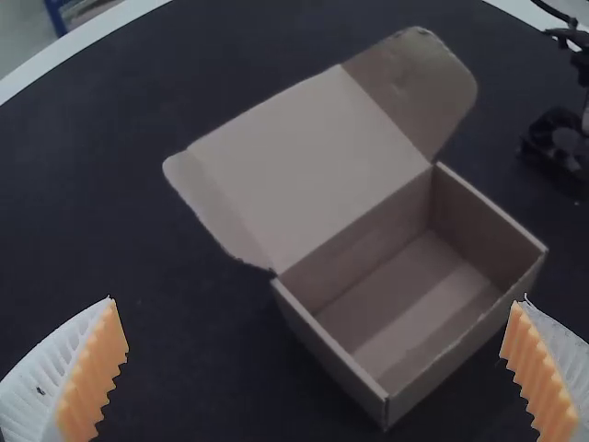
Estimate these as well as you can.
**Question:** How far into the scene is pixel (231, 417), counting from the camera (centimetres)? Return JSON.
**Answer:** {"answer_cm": 39.7}

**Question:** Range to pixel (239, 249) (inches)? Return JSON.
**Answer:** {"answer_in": 12.4}

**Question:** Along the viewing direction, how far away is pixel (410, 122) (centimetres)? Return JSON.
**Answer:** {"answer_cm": 41.5}

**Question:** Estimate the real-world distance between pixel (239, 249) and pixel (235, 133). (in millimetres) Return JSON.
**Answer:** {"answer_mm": 119}

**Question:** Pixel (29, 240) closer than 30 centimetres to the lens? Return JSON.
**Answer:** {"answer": false}

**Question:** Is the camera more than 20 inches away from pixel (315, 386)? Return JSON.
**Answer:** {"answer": false}

